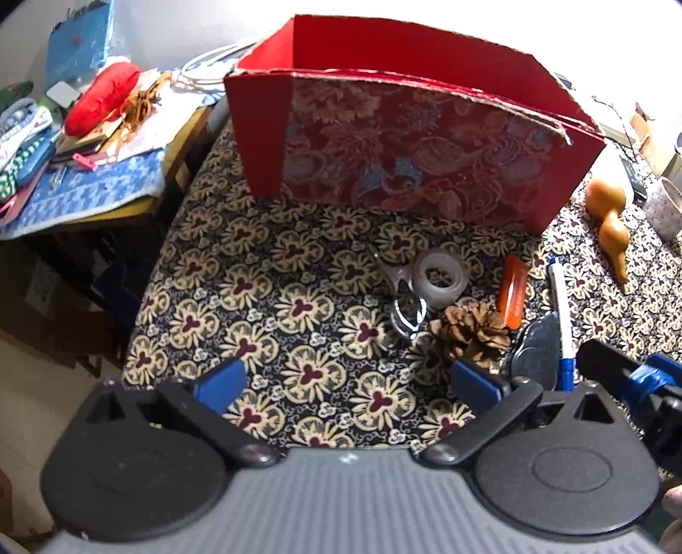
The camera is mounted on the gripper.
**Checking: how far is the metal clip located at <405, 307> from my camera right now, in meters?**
0.234 meters

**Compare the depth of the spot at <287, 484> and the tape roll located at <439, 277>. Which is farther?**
the tape roll located at <439, 277>

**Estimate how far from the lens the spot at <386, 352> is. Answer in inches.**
8.7 inches

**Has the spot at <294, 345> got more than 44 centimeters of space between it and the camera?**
no

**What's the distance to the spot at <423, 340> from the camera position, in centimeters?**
22.5 centimeters

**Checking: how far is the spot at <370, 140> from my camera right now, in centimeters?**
21.6 centimeters

